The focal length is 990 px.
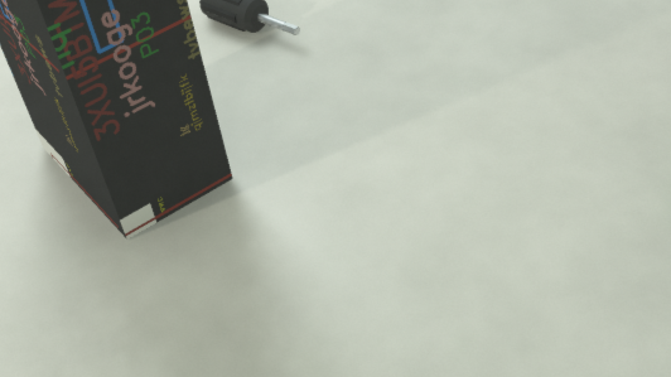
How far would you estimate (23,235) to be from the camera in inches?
19.89

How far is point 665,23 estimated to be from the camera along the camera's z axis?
1.879ft

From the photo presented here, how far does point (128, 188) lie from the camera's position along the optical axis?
1.562ft

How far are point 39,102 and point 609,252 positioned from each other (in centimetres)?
28.9

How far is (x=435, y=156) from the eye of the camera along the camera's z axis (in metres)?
0.511

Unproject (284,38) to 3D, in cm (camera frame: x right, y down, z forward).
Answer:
(-3.2, -9.2, 61.0)

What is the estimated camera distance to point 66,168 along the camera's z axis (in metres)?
0.531

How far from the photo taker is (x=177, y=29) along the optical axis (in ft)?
1.472

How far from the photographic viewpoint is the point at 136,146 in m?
0.467

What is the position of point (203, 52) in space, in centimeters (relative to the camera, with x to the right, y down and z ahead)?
(-8.2, -8.4, 61.0)

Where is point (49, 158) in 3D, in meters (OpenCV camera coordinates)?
(-0.160, -0.017, 0.550)

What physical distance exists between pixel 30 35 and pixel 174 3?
66 mm

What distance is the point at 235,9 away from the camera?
23.89 inches

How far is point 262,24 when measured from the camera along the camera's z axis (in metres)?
0.614
